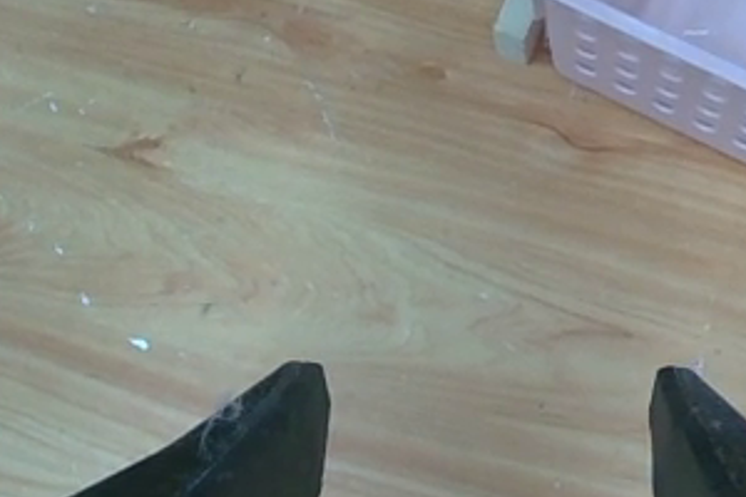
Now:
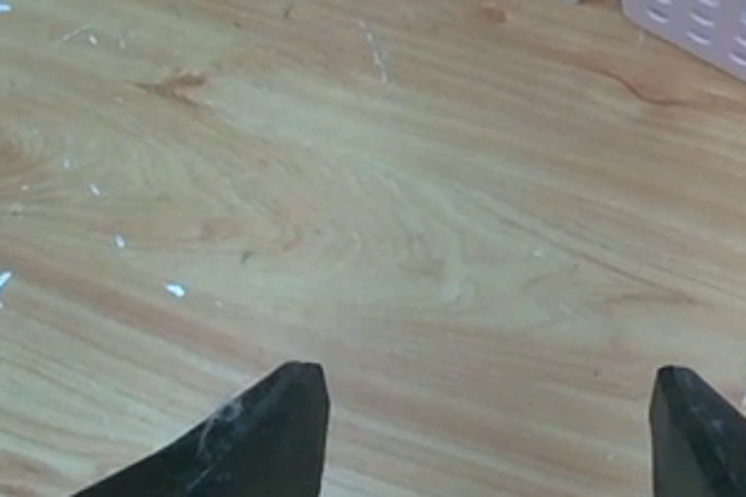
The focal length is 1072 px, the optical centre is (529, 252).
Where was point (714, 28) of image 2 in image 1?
[637, 81]
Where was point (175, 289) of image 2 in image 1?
[139, 342]
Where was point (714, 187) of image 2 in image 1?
[646, 227]
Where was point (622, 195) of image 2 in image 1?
[560, 237]
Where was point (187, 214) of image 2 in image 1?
[149, 271]
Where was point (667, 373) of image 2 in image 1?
on the gripper
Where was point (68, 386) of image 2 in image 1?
[38, 439]
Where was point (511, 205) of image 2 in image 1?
[456, 250]
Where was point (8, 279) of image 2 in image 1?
out of view
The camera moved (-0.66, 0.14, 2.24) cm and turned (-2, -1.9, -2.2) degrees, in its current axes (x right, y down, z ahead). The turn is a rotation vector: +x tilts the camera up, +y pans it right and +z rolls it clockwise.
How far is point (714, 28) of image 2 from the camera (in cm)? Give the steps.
Match in image 1: (637, 81)
Lens distortion: small
With the camera's turn undone = (637, 81) rotated by (2, 1.9, 2.2) degrees = (681, 47)
Parallax in x = 681 - 714 = -33 px
Pixels from centre = 681 - 529 = 152 px
Depth = (focal length * move right - pixels from centre * move ahead) / parallax = (1072 * (-0.66) - 152 * 2.24) / (-33) = (-707.52 - 340.48) / (-33) = -1048 / (-33) = 31.8 cm
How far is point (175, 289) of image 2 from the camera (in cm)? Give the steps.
Match in image 1: (139, 342)
Lens distortion: small
With the camera's turn undone = (139, 342) rotated by (2, 1.9, 2.2) degrees = (177, 289)
Parallax in x = 177 - 175 = 2 px, too small to triangulate
Depth by eye: about 35.3 cm
